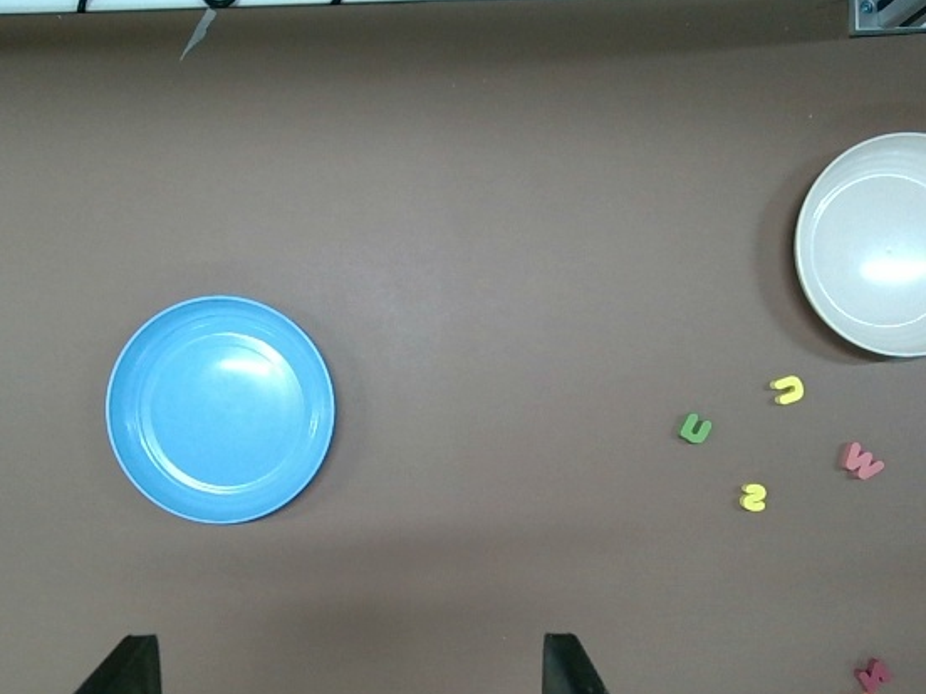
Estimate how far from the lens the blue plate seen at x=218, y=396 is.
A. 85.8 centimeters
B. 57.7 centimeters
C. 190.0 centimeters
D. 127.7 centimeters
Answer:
B
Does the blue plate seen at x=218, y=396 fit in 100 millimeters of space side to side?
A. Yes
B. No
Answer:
B
